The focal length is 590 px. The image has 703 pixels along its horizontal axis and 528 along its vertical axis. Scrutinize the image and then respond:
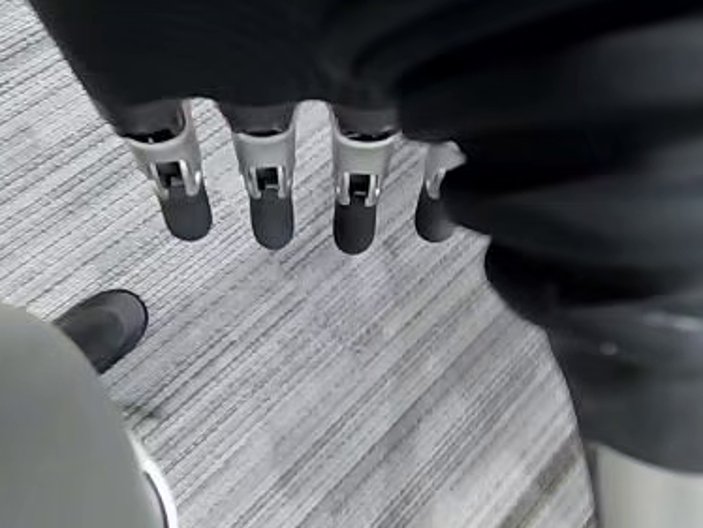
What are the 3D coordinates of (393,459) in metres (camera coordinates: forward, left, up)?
(0.694, -0.051, -0.235)

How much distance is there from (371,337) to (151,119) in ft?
1.910

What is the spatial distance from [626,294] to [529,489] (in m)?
0.775

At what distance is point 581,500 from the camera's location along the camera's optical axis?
31.08 inches

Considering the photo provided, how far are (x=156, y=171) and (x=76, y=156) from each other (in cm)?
50.3

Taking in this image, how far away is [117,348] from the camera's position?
550 mm

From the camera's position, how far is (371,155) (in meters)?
0.161

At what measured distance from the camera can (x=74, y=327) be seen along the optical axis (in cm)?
52.6

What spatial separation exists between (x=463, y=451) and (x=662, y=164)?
72.0 centimetres

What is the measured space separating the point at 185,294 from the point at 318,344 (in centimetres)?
15.8

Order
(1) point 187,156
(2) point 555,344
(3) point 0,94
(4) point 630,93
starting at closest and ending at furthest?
1. (4) point 630,93
2. (2) point 555,344
3. (1) point 187,156
4. (3) point 0,94

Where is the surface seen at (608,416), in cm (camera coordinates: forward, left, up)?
(7.8, -3.5, -2.1)

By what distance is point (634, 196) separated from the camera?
0.207 ft

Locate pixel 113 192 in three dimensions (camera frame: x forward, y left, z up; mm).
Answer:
(614, 244, 73)

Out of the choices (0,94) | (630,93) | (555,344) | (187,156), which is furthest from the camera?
(0,94)

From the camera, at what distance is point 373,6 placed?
7.1cm

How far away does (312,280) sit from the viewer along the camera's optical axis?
2.219 feet

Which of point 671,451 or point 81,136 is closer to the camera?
point 671,451

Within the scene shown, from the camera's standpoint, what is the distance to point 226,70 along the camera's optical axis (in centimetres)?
9.9

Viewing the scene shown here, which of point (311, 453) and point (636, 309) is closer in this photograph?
point (636, 309)

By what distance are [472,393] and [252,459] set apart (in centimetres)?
28.6

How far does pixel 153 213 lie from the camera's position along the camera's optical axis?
0.624 metres

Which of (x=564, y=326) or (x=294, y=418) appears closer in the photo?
(x=564, y=326)
